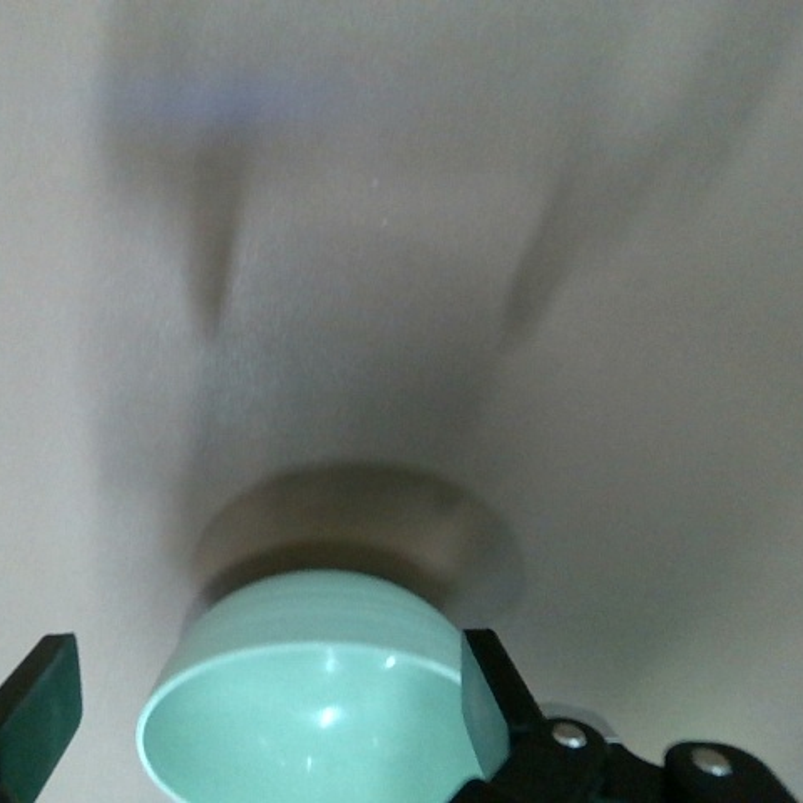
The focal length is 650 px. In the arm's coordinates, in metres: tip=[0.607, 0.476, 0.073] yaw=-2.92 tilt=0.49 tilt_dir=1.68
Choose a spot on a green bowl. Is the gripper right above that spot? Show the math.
Green bowl: at (313, 720)
Spot straight below the gripper: (295, 462)
Offset right in the picture ≈ 0.007 m
Offset up in the picture ≈ -0.130 m
Picture right, in the arm's axes = (cos(yaw), sin(yaw)) = (cos(-2.92), sin(-2.92)) = (-0.976, -0.220)
Picture up, in the arm's axes = (-sin(yaw), cos(yaw)) = (0.220, -0.976)
Move = offset right × picture right + offset up × picture up = 0.007 × (-0.976, -0.220) + (-0.130) × (0.220, -0.976) = (-0.035, 0.125) m
Goal = tip + move = (0.607, 0.476) + (-0.035, 0.125) = (0.572, 0.601) m
Distance to move = √((-0.035)² + 0.125²) = 0.130 m
Lined up (within 0.02 m)? 0.130 ≥ 0.02, so no
